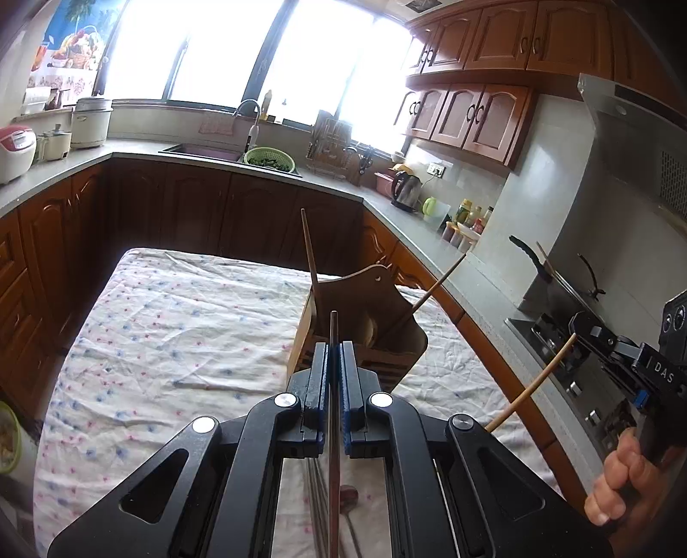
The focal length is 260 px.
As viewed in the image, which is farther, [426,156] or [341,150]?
[426,156]

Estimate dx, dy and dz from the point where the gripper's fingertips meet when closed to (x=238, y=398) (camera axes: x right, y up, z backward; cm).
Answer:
(-11.6, -11.2, -16.5)

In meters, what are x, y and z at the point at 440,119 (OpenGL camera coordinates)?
(0.632, 0.928, -1.222)

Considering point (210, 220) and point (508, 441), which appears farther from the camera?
point (210, 220)

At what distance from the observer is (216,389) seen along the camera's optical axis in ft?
0.961

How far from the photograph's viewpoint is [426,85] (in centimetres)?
132.4

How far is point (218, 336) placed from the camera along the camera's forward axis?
0.369 meters

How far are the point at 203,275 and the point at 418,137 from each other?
4.979 feet

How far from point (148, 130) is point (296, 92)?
110.9 centimetres

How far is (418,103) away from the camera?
140.9cm

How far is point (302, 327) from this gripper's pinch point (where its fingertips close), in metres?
0.177

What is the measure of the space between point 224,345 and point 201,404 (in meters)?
0.107

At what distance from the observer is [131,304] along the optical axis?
0.342 meters

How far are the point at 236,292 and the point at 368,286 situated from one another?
0.265 meters

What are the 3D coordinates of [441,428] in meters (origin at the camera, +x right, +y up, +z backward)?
(0.034, -0.045, -0.068)

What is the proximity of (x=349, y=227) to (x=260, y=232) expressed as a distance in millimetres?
494

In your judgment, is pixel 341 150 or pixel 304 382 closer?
pixel 304 382

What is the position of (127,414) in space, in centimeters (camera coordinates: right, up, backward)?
(-23.3, -15.2, -20.9)

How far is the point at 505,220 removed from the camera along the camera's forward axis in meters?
0.891

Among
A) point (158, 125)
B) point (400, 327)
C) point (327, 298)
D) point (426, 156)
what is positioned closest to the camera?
point (327, 298)

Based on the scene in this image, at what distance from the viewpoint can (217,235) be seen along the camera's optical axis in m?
1.334

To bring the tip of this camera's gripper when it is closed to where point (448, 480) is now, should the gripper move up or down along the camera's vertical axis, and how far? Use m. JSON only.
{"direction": "down", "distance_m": 0.022}

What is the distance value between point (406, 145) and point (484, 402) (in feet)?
6.966

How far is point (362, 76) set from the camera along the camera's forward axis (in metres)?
1.612

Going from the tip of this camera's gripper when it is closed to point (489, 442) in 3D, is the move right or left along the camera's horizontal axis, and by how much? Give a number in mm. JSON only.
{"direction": "right", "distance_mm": 45}

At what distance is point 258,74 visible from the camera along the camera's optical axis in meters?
1.434

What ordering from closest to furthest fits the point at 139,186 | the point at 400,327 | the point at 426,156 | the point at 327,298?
the point at 327,298, the point at 400,327, the point at 139,186, the point at 426,156
